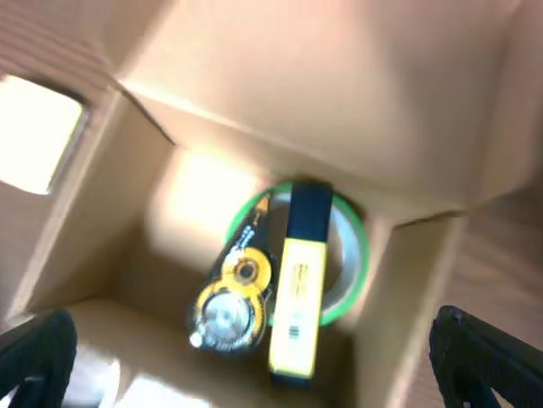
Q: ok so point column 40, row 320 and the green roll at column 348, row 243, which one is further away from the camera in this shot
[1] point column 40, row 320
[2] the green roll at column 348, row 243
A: [2] the green roll at column 348, row 243
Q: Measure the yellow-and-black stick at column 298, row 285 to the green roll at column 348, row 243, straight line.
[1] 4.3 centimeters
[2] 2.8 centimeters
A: [1] 4.3 centimeters
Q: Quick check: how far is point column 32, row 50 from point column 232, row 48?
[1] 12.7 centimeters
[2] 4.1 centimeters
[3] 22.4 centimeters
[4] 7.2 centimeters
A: [3] 22.4 centimeters
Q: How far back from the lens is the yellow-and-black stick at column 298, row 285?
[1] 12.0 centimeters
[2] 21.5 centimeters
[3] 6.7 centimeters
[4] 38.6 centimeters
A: [2] 21.5 centimeters
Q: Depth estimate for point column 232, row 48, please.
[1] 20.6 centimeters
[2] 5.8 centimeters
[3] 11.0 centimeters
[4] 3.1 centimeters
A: [1] 20.6 centimeters
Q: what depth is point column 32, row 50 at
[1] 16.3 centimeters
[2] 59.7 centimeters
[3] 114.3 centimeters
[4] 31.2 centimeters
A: [4] 31.2 centimeters
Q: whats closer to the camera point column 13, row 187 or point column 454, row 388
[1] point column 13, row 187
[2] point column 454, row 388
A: [2] point column 454, row 388
